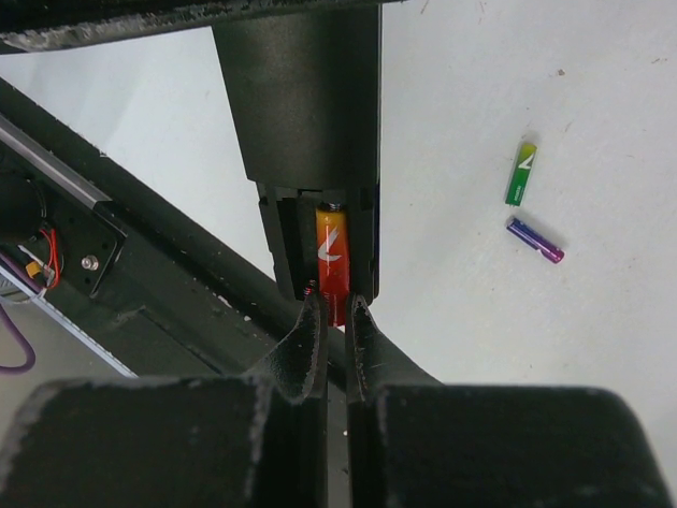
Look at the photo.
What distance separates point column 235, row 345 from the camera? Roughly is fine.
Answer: approx. 15 in
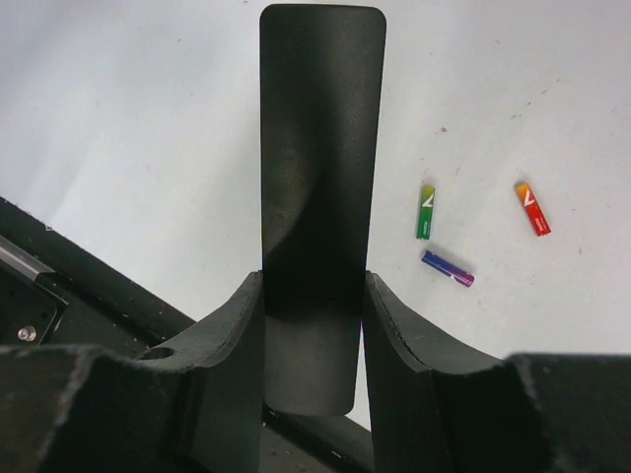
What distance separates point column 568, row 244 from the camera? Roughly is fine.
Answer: approx. 12 in
